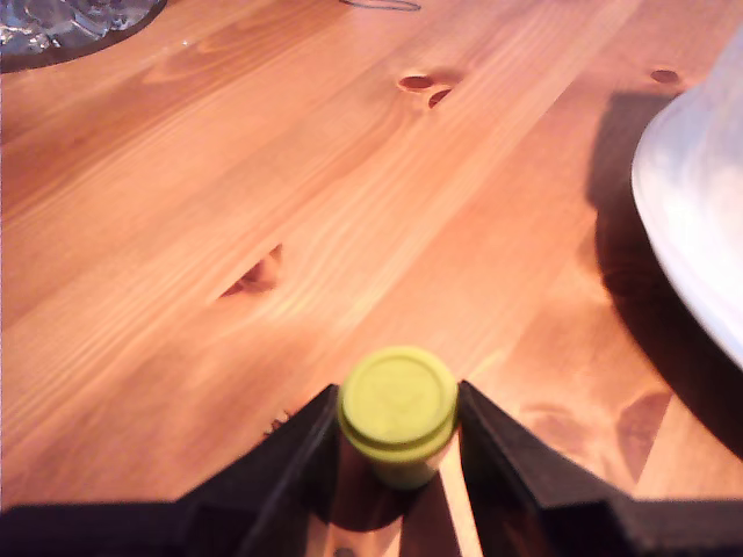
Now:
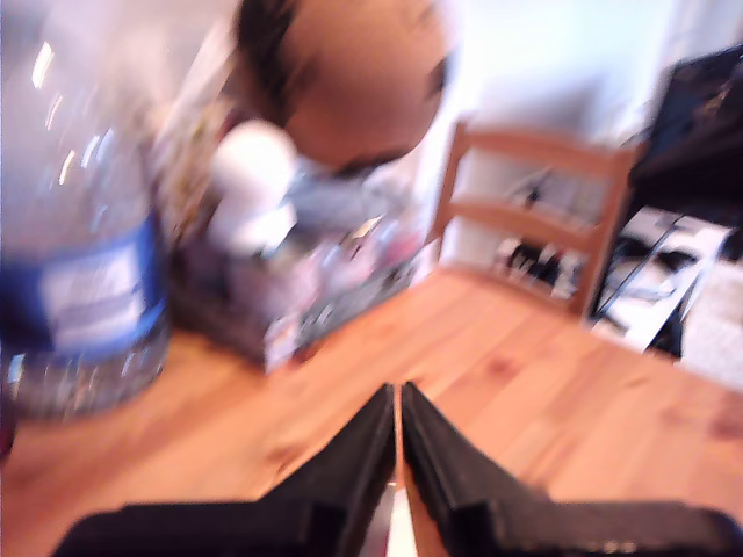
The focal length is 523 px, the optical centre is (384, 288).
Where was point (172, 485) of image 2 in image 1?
[252, 140]
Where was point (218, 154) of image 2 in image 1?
out of view
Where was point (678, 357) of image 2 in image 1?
out of view
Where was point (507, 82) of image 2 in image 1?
out of view
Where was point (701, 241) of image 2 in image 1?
out of view
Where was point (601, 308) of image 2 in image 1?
out of view
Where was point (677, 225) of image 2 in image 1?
out of view
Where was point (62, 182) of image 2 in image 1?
out of view
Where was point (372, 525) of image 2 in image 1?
on the gripper
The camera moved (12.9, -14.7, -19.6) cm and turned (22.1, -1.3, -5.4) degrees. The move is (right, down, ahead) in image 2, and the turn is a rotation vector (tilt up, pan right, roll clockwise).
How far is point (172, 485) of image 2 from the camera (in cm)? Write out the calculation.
In image 1: (252, 140)
Lens distortion: small
With the camera's turn undone = (252, 140) rotated by (-22.1, 1.3, 5.4) degrees = (274, 335)
Parallax in y = 335 - 485 = -150 px
Pixels from centre = 335 - 288 = 47 px
Depth = (focal length * move down - pixels from centre * move ahead) / parallax = (523 * (-14.7) - 47 * (-19.6)) / (-150) = (-7688.1 - (-921.2)) / (-150) = -6766.9 / (-150) = 45.1 cm
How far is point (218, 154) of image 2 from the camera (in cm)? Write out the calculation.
In image 1: out of view, so can't triangulate
Depth by eye ≈ 53.1 cm
